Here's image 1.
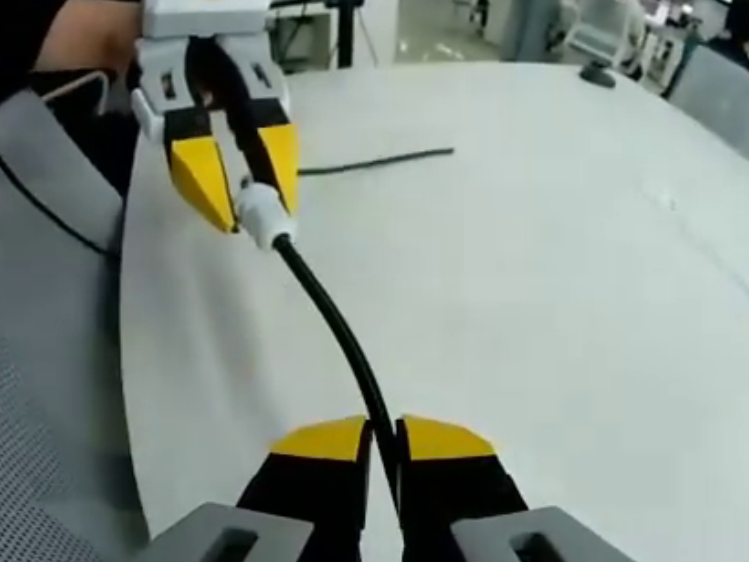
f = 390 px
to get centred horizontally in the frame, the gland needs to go right.
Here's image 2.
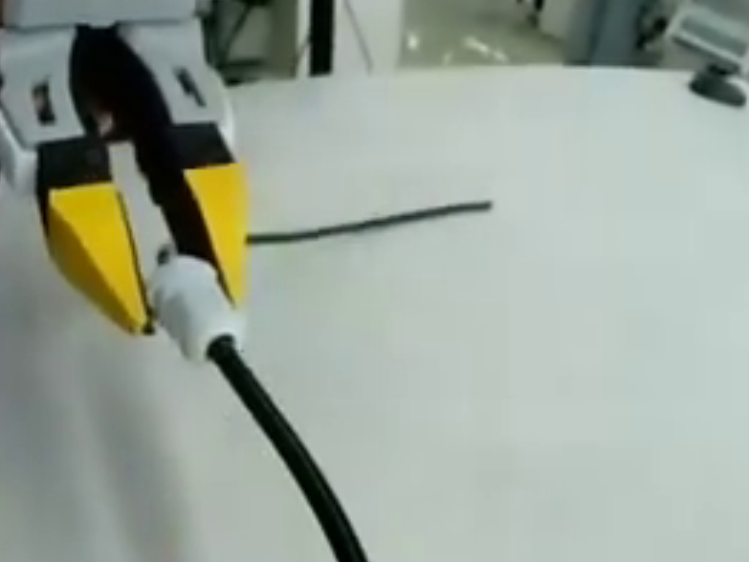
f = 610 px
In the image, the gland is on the left.
